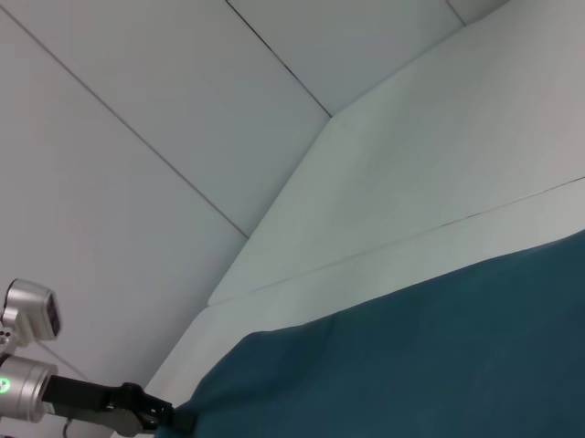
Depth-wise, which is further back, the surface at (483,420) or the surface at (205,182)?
the surface at (205,182)

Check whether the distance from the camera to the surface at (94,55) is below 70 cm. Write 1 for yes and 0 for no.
0

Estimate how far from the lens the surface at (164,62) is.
111.4 cm

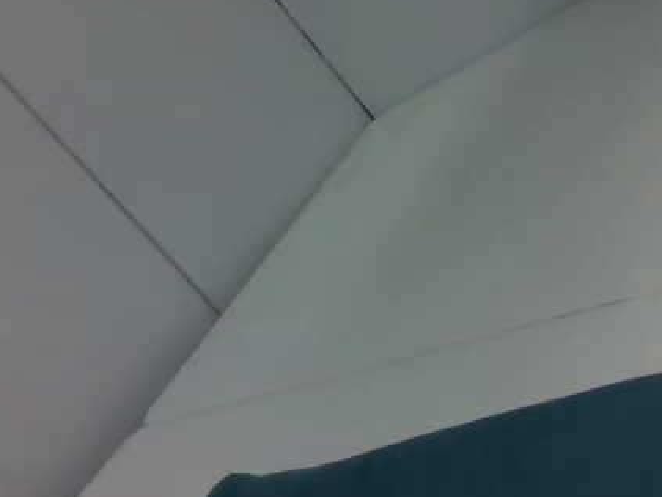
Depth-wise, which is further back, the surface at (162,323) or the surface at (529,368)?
the surface at (162,323)

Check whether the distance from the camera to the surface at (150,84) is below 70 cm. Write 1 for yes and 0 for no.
0

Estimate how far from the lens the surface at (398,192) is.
102.5 cm

